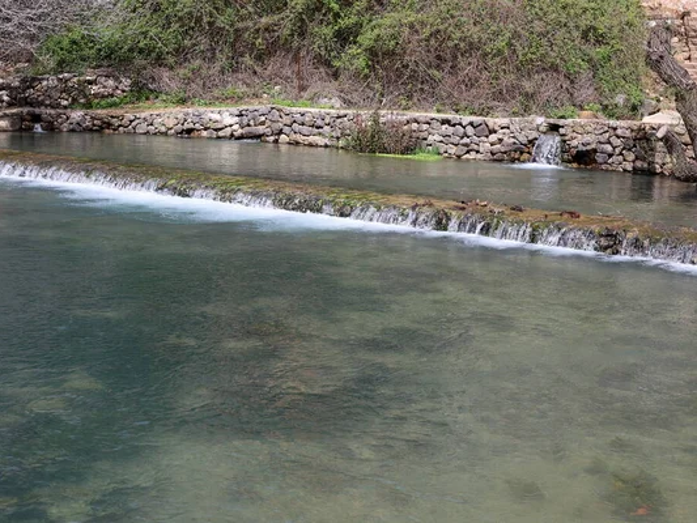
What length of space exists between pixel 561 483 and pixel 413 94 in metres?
16.6

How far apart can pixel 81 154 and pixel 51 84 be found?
731cm

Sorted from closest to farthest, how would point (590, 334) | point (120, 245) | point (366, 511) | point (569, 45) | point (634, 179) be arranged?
point (366, 511) → point (590, 334) → point (120, 245) → point (634, 179) → point (569, 45)

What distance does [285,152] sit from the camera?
58.4ft

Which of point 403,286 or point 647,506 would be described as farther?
point 403,286

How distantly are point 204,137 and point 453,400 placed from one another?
15.9 meters

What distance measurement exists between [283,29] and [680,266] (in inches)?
588

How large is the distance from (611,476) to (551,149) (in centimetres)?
1323

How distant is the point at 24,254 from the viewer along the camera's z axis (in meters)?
8.86

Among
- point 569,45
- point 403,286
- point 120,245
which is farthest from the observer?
point 569,45

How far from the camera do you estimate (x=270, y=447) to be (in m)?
4.70

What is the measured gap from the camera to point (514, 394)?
18.0 ft

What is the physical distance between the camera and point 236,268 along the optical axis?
27.9 feet

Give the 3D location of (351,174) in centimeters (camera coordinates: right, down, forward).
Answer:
(4, -125, 1426)

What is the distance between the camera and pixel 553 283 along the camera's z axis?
826cm

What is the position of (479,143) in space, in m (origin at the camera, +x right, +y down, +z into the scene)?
(2.36, -2.14, 17.87)

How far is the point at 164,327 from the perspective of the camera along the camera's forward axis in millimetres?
6610

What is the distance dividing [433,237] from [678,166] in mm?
6284

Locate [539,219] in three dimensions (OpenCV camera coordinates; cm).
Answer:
(193, -43, 1000)

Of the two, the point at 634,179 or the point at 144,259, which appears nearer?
the point at 144,259

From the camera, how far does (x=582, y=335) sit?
671 centimetres

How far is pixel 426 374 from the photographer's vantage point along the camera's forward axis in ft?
19.0

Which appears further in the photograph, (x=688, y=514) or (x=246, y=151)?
(x=246, y=151)
